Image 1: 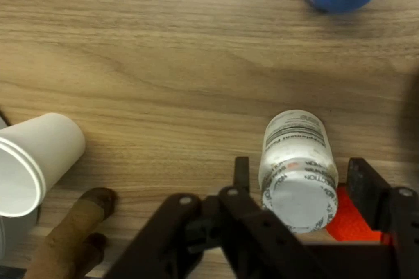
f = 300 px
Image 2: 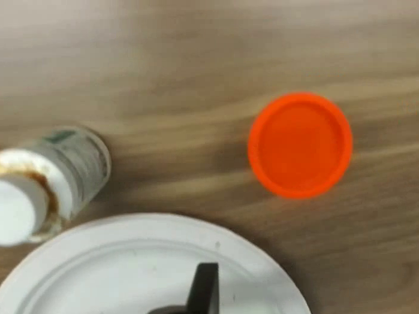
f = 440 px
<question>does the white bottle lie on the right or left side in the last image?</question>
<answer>Left.</answer>
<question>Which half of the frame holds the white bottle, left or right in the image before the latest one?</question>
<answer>Right.</answer>
